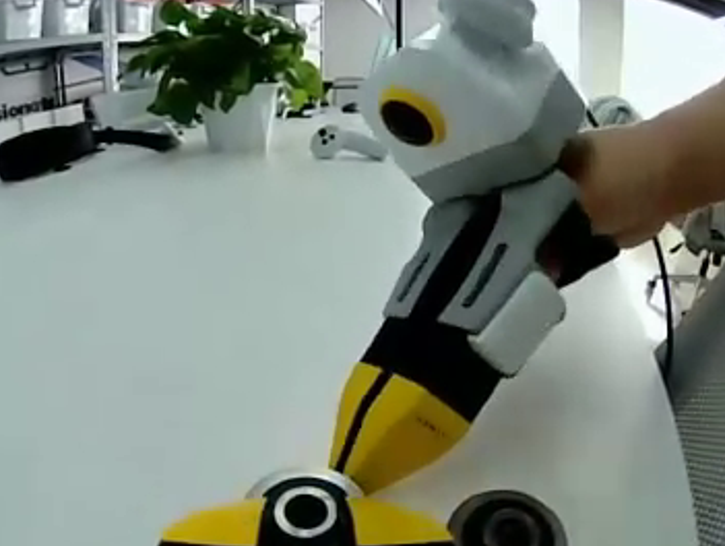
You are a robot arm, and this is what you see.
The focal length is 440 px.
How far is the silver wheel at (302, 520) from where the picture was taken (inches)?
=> 4.7 in.
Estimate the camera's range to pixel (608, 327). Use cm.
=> 26.6 cm.
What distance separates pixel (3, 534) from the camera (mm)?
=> 99 mm.
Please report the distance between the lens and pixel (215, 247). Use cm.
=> 35.0 cm.
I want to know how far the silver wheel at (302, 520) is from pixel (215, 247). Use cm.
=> 27.2 cm.
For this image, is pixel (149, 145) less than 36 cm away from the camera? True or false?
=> False.
